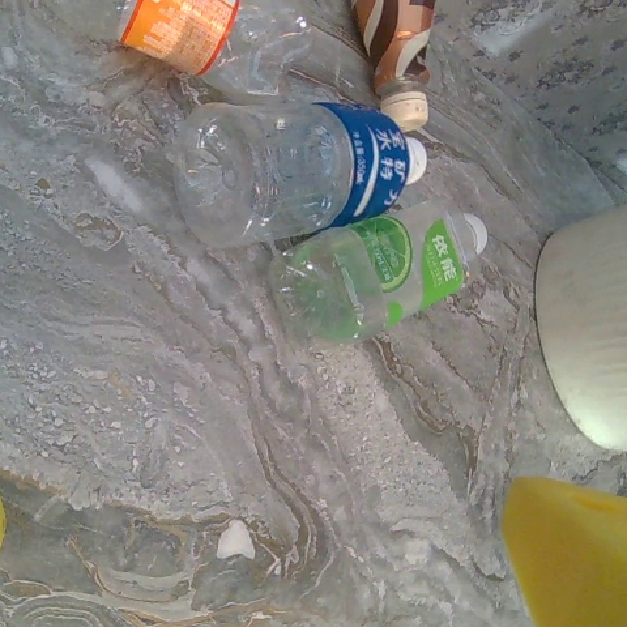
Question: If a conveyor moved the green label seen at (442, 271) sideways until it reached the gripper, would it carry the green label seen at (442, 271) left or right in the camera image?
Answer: Left

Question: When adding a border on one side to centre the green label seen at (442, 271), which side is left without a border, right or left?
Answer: Left

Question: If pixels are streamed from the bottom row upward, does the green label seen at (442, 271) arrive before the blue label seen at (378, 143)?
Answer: Yes

